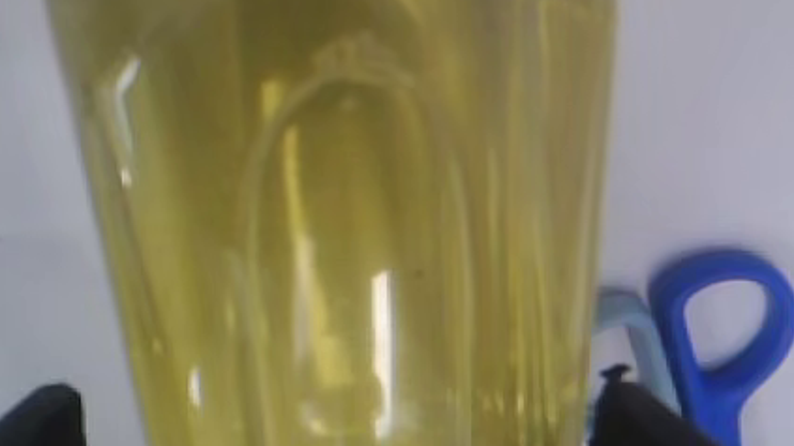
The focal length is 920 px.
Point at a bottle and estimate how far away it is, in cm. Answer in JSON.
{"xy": [331, 2], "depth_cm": 13.4}
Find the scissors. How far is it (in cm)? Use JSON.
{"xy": [710, 396], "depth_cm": 18.8}
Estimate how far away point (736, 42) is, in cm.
15.5
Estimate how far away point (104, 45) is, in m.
0.139
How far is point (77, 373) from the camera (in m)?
0.173
